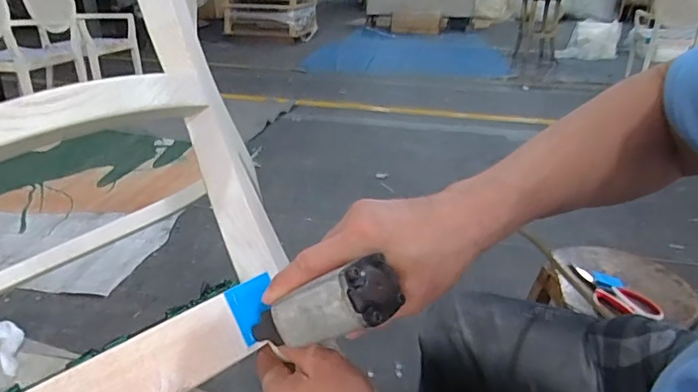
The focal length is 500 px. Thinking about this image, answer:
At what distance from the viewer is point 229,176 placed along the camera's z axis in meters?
0.455

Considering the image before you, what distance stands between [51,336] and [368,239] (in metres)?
1.399

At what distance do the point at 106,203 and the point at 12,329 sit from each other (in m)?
1.057

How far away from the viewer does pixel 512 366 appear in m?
0.621

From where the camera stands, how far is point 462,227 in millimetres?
366

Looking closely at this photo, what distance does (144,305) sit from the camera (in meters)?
1.565

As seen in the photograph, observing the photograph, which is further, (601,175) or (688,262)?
(688,262)

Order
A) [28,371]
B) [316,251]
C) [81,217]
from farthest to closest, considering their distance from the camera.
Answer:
[81,217] > [28,371] > [316,251]

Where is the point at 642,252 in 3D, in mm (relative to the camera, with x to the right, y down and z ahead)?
(1107, 214, 1867)

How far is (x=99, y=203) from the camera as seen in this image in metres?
2.343

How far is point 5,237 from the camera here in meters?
1.855

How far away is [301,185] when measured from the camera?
8.633 ft

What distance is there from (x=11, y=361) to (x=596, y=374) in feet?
4.491

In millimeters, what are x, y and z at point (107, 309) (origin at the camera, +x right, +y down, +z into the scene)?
(-735, 347, 1507)

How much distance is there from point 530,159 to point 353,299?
0.191 meters

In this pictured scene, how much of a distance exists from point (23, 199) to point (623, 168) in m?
2.346

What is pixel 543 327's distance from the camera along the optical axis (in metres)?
0.624

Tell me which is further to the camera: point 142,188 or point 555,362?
point 142,188

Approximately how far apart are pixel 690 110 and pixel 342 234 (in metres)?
0.262

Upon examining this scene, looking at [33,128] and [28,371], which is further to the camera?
[28,371]

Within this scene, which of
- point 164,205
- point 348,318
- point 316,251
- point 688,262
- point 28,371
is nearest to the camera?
point 348,318

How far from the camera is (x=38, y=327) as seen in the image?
1422mm

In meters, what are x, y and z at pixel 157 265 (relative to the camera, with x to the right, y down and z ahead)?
(-0.661, 0.239, 1.705)
